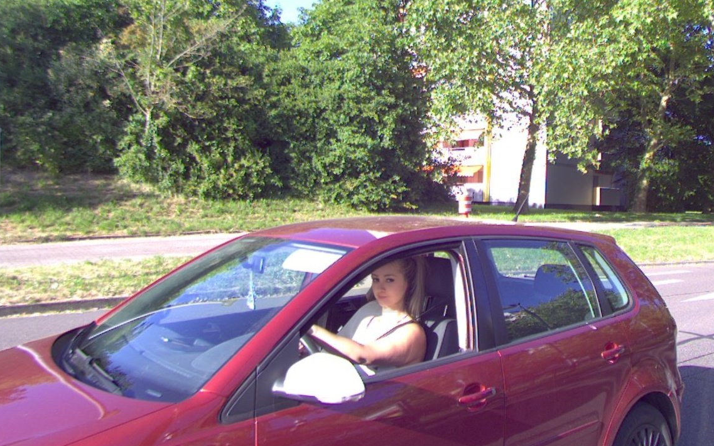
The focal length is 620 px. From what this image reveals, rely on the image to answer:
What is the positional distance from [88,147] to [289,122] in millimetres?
6474

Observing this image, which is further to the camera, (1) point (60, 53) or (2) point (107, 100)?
(1) point (60, 53)

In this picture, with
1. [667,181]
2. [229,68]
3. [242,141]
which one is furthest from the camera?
[667,181]

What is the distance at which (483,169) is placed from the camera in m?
49.9

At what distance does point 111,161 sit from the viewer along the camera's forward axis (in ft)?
66.4

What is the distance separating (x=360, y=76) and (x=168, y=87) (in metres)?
6.72

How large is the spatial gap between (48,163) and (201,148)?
4.32 m

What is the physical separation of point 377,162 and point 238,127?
501 cm

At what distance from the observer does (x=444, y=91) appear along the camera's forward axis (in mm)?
21068

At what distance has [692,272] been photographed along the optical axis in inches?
546

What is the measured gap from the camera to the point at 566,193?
45.5 m

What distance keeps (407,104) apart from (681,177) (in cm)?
2231

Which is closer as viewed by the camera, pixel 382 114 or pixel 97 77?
pixel 97 77

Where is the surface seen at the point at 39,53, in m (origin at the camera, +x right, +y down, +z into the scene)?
(-10.71, -5.56, 22.09)

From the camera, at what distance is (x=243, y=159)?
20598 millimetres

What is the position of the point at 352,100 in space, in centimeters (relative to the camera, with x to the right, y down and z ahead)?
(-14, -421, 2230)

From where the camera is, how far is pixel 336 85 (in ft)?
74.7

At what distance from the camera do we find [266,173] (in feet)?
71.1

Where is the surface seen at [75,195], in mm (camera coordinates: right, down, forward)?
(-7874, -761, 18306)

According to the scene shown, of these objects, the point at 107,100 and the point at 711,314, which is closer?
the point at 711,314

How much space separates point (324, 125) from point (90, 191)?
7.93 meters

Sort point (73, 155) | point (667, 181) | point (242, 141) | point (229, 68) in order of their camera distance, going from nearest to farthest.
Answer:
point (73, 155)
point (242, 141)
point (229, 68)
point (667, 181)

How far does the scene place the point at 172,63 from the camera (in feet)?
67.0
